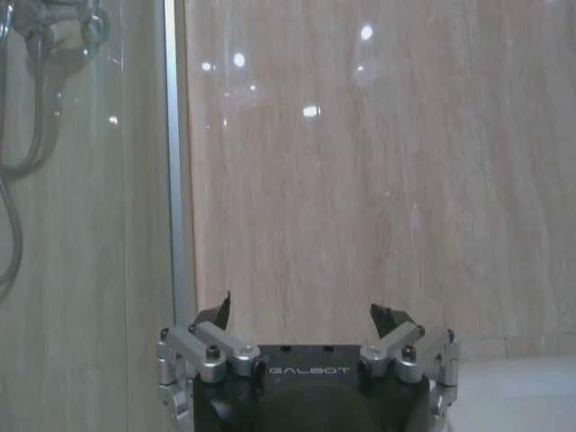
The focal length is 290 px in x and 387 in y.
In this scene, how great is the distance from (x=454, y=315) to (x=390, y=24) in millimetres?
436

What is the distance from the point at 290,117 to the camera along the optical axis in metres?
0.586

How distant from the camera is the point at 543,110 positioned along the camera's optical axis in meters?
0.512

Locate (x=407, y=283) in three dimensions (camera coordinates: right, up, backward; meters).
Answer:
(0.198, -0.075, -0.501)

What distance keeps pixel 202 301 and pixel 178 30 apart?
1.393 ft

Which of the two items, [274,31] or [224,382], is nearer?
[224,382]

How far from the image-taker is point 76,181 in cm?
60.6

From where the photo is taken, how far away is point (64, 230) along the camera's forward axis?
2.013 ft

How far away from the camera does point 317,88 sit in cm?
58.8

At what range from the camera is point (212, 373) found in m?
0.110

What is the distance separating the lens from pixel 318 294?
522 mm

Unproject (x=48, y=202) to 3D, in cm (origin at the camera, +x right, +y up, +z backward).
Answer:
(-53.3, 4.0, -63.4)

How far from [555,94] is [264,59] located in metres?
0.542

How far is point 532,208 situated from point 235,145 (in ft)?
1.774

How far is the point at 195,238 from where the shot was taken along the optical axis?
0.573 m

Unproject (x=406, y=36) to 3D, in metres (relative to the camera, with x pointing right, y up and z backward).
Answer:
(0.229, 0.285, -0.579)

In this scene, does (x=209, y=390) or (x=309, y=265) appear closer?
(x=209, y=390)

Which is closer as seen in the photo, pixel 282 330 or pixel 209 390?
pixel 209 390

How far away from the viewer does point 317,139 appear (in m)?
0.571

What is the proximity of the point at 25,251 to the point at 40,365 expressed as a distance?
18.8cm

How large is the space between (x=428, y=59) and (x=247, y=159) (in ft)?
1.265

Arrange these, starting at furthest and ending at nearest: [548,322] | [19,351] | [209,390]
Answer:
[19,351], [548,322], [209,390]

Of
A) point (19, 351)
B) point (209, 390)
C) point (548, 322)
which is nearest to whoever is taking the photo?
point (209, 390)
